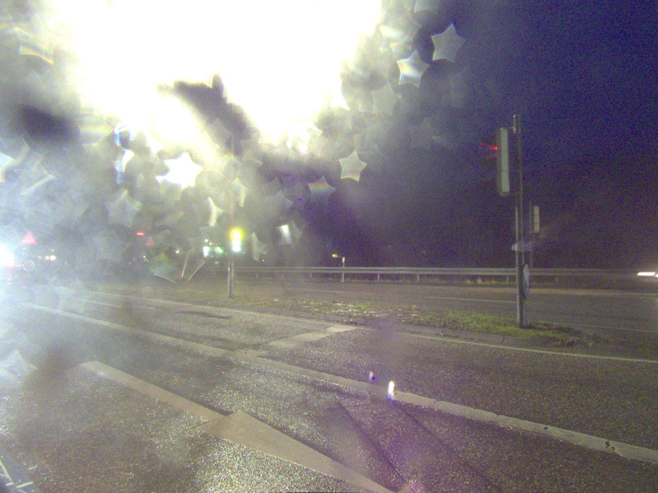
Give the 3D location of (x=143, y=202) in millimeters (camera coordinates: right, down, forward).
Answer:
(-14443, -3302, 31523)

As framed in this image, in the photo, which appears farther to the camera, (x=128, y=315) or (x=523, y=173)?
(x=128, y=315)

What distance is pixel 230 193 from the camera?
40.0 feet

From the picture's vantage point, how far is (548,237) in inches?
964

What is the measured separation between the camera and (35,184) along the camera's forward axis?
25.3m

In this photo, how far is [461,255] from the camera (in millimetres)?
23157

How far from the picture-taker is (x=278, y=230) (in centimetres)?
4565

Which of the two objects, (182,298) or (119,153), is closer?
(119,153)

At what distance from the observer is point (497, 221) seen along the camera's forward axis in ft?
214

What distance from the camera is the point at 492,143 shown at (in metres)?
7.44

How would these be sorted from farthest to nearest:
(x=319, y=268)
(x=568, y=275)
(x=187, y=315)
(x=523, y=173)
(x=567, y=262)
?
(x=319, y=268), (x=567, y=262), (x=568, y=275), (x=187, y=315), (x=523, y=173)

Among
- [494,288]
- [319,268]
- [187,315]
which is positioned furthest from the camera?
[319,268]

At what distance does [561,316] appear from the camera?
29.1 ft

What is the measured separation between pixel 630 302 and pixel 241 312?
32.5 ft

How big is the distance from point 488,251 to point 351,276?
8005 millimetres

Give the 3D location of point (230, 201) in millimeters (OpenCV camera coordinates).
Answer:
(-2947, -1325, 12250)

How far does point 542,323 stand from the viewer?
24.0 ft

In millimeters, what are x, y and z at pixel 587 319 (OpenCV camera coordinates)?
(5154, 1410, 8335)

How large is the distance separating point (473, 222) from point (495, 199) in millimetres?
16563

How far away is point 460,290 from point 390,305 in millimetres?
5572

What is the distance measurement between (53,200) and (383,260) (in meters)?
21.2

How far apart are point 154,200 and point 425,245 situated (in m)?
20.9

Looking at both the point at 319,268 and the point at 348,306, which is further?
the point at 319,268
